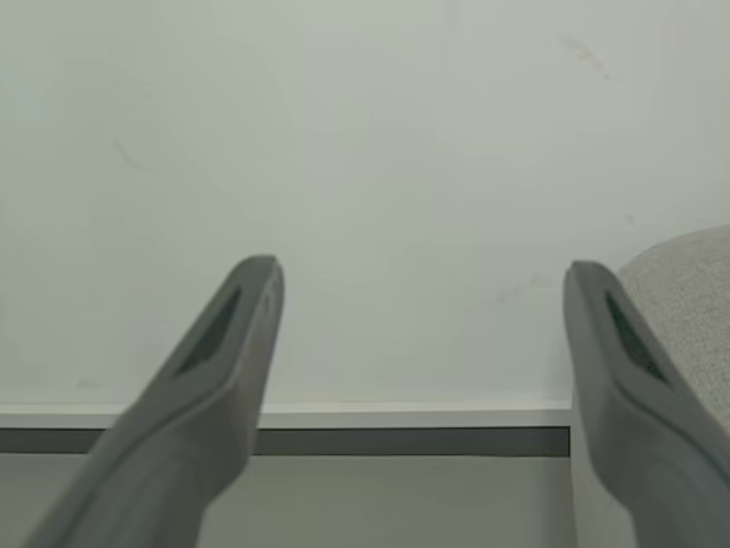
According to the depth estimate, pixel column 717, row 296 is 15.8 inches from the camera.
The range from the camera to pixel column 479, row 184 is 25.1 inches.
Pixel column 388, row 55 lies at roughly 23.5 inches from the camera.
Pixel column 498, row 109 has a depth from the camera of 23.6 inches.
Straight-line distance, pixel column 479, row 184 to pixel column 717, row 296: 10.8 inches.
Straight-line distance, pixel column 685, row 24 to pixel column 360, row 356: 17.5 inches.
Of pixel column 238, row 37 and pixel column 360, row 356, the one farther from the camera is pixel column 360, row 356.
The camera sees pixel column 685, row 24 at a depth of 21.1 inches.
